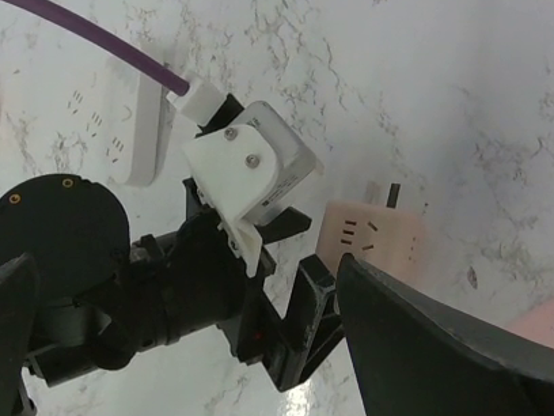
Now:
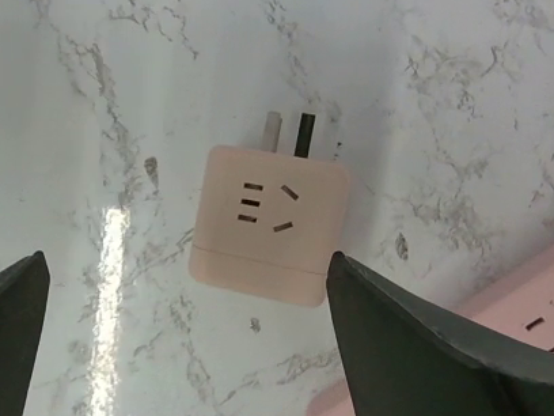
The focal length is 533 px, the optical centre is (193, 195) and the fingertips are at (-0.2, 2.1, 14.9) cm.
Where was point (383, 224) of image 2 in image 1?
[458, 261]
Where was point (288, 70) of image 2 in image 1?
[391, 156]
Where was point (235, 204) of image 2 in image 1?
[339, 233]
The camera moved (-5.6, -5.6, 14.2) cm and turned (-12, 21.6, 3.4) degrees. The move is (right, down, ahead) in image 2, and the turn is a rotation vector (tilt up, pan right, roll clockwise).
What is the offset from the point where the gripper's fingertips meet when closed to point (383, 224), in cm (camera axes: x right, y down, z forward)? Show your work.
Same point in image 1: (458, 261)
Lens distortion: small
Without the rotation = (458, 261) rotated by (12, -21.6, -3.4) degrees = (237, 138)
Parallax in x = 237 - 383 = -146 px
Pixels from centre = 237 - 193 = 44 px
Depth = (focal length * move right - pixels from centre * move ahead) / parallax = (533 * (-5.6) - 44 * 14.2) / (-146) = (-2984.8 - 624.8) / (-146) = -3609.6 / (-146) = 24.7 cm
Right of the camera = (x - centre x) * depth / focal length = (383 - 193) * 24.7 / 533 = 8.8 cm
Down from the camera = (y - centre y) * depth / focal length = (224 - 195) * 24.7 / 533 = 1.3 cm
From the fingertips = (right, down, depth) - fingertips = (8.8, 1.3, 24.7) - (-0.2, 2.1, 14.9) = (9.0, -0.8, 9.8) cm
Between the fingers? no
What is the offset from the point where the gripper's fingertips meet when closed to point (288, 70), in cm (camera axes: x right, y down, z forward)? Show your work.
Same point in image 1: (391, 156)
Lens distortion: small
Without the rotation = (391, 156) rotated by (12, -21.6, -3.4) degrees = (179, 40)
Parallax in x = 179 - 288 = -109 px
Pixels from centre = 179 - 193 = -14 px
Depth = (focal length * move right - pixels from centre * move ahead) / parallax = (533 * (-5.6) - (-14) * 14.2) / (-109) = (-2984.8 - (-198.8)) / (-109) = -2786 / (-109) = 25.6 cm
Right of the camera = (x - centre x) * depth / focal length = (288 - 193) * 25.6 / 533 = 4.6 cm
Down from the camera = (y - centre y) * depth / focal length = (70 - 195) * 25.6 / 533 = -6.0 cm
From the fingertips = (right, down, depth) - fingertips = (4.6, -6.0, 25.6) - (-0.2, 2.1, 14.9) = (4.8, -8.1, 10.7) cm
Between the fingers? no
